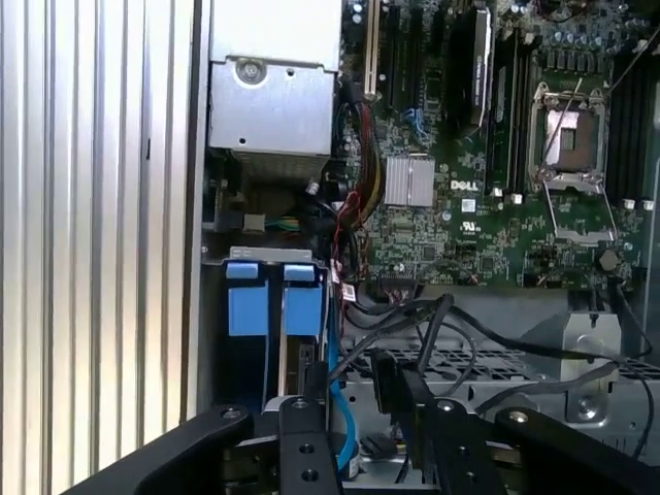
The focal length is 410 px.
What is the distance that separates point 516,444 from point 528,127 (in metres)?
0.344

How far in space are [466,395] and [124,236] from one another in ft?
1.017

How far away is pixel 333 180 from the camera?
0.348 m

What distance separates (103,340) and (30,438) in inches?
4.04

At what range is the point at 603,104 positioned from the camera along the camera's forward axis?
38.6 cm

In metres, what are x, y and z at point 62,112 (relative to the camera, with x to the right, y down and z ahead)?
(-0.227, -0.119, 0.343)

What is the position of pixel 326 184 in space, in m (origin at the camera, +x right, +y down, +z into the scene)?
(-0.002, -0.058, 0.345)

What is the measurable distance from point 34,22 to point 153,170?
15.2 centimetres

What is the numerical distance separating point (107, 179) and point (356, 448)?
0.971 ft

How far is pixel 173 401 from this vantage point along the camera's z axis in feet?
1.199

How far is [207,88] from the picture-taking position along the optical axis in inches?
7.99

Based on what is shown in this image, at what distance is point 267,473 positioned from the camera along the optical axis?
107mm

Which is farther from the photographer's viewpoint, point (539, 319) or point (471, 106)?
point (539, 319)

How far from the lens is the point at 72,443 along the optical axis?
0.352m

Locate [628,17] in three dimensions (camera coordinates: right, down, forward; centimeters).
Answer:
(28.5, -22.5, 38.5)

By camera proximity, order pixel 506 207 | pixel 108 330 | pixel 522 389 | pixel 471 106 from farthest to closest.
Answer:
pixel 506 207 > pixel 108 330 > pixel 471 106 > pixel 522 389

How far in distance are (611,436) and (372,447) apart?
0.192 meters

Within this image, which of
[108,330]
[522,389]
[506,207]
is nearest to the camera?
[522,389]

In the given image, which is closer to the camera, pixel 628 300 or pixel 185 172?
pixel 185 172

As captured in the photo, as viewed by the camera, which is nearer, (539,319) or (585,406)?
(585,406)

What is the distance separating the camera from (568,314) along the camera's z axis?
309 mm

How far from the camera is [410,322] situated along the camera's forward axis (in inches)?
14.23

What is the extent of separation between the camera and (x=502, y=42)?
35.6 cm
